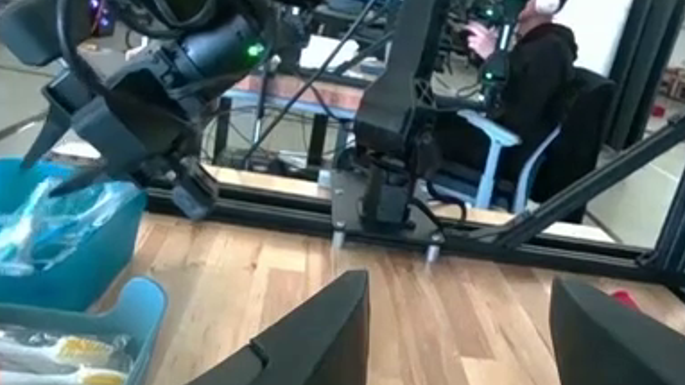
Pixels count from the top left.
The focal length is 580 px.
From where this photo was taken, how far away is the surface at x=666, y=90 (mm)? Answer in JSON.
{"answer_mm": 4869}
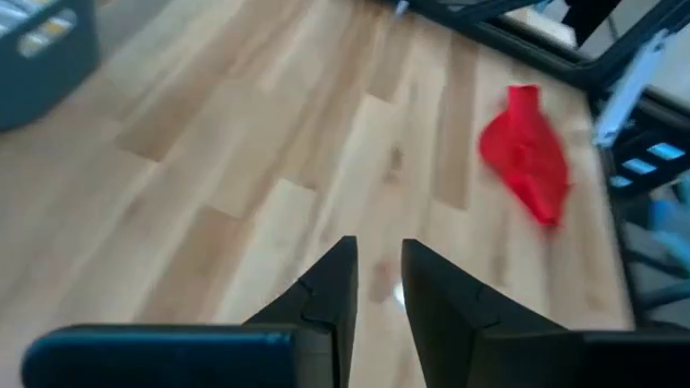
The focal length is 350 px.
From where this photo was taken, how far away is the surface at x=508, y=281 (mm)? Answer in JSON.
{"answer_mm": 317}
